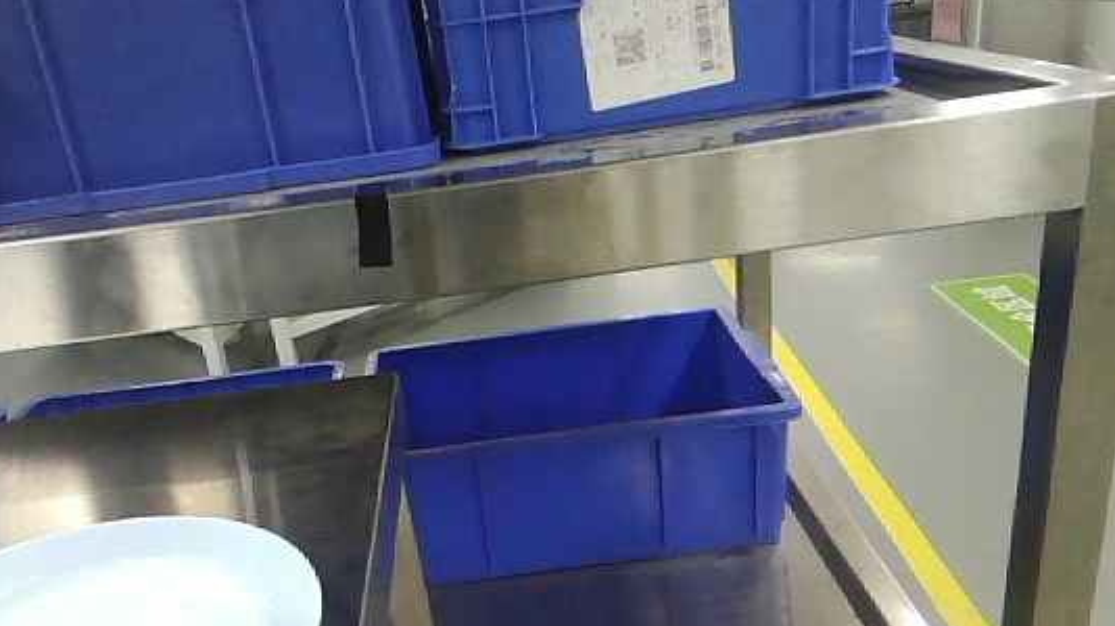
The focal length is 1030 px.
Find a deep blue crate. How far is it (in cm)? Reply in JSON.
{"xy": [602, 441], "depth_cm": 112.1}
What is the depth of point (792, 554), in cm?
116.0
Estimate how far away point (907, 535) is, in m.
1.752
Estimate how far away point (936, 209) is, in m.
0.554
